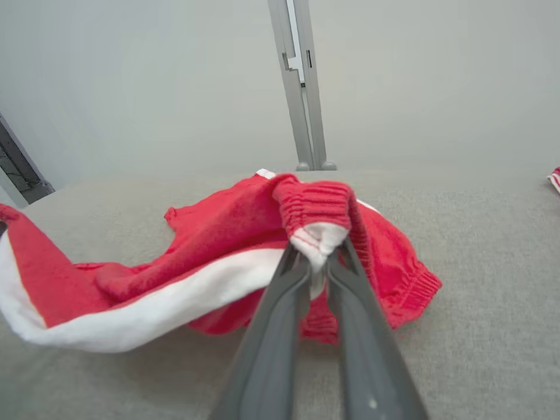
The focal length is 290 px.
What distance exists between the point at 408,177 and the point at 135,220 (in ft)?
1.19

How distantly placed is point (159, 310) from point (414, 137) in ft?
2.19

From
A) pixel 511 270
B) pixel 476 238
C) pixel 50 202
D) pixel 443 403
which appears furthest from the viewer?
pixel 50 202

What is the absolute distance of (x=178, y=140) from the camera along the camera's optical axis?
0.85 meters

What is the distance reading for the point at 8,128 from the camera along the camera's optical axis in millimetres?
1016

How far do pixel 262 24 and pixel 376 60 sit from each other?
254 millimetres

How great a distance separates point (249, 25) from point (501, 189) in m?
0.59

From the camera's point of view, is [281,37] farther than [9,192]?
No

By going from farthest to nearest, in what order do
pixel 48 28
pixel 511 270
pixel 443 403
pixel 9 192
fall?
pixel 9 192 → pixel 48 28 → pixel 511 270 → pixel 443 403

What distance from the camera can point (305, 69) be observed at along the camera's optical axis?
2.108ft

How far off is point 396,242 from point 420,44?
0.53 meters

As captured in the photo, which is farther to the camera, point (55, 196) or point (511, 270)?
point (55, 196)

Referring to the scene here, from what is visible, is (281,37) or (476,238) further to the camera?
(281,37)

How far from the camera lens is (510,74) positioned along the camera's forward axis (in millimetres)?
525

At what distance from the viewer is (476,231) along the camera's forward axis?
253 millimetres

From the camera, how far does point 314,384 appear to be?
7.04 inches

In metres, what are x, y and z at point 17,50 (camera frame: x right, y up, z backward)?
(-0.734, 0.446, -0.830)

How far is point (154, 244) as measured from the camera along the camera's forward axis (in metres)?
0.34

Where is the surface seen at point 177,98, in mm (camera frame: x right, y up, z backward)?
(-267, 289, -777)

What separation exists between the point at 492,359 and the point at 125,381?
24.5cm

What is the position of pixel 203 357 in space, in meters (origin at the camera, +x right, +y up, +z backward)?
(-0.054, -0.105, -0.210)

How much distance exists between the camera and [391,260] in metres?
0.20

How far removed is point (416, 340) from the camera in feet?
0.60
